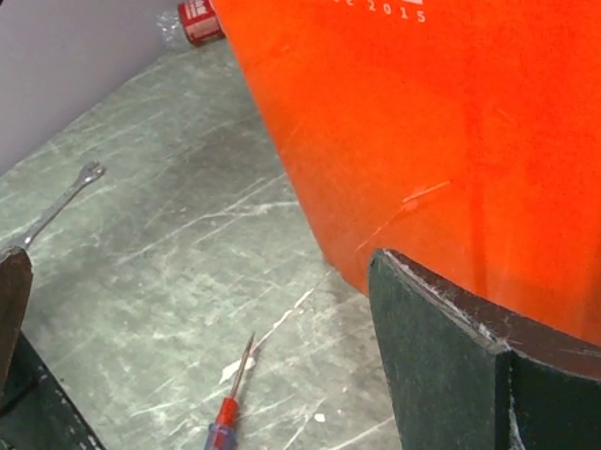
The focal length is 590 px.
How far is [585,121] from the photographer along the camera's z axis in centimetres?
23.3

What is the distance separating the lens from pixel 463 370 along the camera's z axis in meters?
0.097

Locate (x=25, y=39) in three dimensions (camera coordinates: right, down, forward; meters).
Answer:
(-0.380, -0.255, 0.755)

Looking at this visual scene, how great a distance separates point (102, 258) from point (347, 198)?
34.2 centimetres

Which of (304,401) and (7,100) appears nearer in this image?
(304,401)

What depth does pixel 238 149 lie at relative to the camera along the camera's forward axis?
27.19 inches

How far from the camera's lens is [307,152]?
0.393 m

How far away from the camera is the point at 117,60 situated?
86.7 cm

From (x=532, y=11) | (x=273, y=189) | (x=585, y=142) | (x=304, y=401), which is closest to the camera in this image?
(x=532, y=11)

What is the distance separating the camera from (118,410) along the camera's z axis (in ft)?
1.630

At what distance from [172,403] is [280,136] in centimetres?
24.4

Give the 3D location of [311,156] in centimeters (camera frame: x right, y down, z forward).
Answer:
(0.6, -4.6, 39.3)

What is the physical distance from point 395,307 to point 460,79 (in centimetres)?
13.5

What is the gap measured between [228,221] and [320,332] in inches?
6.79

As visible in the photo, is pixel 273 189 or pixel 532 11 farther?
pixel 273 189

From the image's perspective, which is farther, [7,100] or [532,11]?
[7,100]

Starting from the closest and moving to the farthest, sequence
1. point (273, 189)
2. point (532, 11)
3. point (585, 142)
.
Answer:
point (532, 11) → point (585, 142) → point (273, 189)

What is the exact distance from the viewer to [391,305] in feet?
0.443

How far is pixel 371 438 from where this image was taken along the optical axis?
437 mm

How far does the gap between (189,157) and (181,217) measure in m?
0.099

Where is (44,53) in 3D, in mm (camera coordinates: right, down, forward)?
(-363, -243, 781)

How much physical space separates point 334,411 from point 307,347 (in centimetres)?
5.9

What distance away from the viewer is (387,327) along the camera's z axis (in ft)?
0.456
